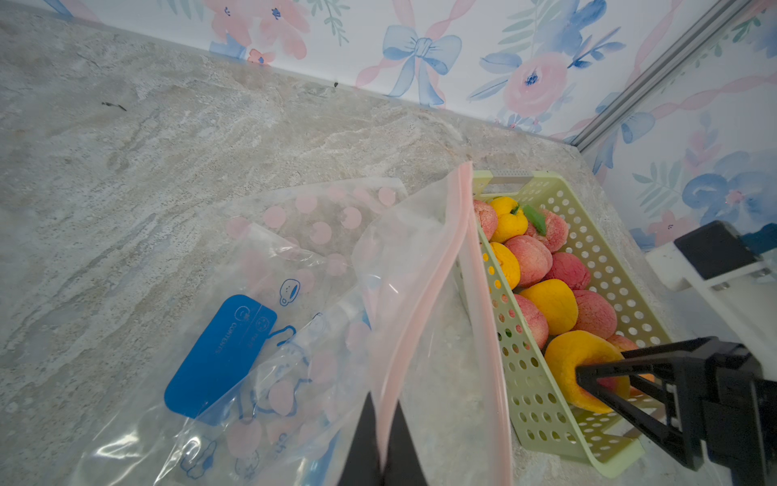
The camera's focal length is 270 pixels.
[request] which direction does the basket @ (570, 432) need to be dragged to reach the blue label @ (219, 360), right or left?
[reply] left
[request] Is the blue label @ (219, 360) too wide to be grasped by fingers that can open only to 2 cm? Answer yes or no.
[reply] yes
